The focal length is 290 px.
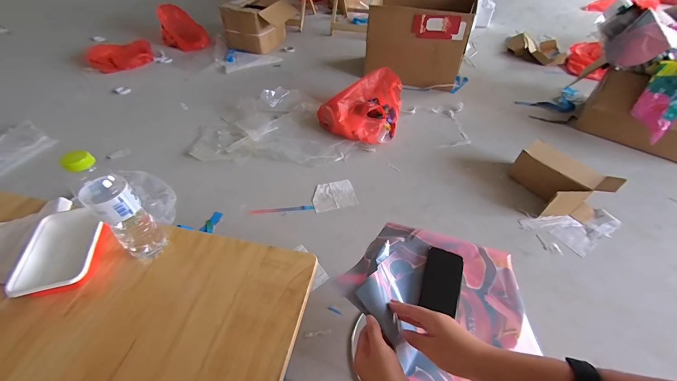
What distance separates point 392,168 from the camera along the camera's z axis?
56.69 inches

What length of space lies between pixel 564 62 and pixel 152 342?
249.9 cm

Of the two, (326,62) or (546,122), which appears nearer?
(546,122)

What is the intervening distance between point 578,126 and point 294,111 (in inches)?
63.38

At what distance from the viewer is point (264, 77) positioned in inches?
79.59

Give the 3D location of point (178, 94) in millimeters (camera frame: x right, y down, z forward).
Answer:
(-988, -591, 1767)

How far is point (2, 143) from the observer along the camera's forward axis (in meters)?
1.389

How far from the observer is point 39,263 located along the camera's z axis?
1.612 ft

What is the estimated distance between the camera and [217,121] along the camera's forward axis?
1634mm

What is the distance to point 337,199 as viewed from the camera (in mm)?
1295

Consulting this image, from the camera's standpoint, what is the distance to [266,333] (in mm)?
448

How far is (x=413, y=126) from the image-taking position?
1594 mm

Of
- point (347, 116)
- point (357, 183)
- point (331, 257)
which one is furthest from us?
point (347, 116)

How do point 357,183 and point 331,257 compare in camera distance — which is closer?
point 331,257

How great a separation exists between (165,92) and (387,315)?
1.927 meters

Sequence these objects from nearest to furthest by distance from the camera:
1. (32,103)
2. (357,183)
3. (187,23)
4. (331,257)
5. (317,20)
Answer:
(331,257) < (357,183) < (32,103) < (187,23) < (317,20)

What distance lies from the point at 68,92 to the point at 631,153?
3.277 metres

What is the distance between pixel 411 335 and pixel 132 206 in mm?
479

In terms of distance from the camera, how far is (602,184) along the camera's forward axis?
3.504ft

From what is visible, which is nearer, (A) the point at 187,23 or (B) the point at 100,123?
(B) the point at 100,123

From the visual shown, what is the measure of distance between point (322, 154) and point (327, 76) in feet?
2.938

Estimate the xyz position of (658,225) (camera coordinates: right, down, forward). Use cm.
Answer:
(131.2, 14.2, 117.1)

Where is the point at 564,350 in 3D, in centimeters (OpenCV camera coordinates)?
(75.3, 53.1, 95.3)
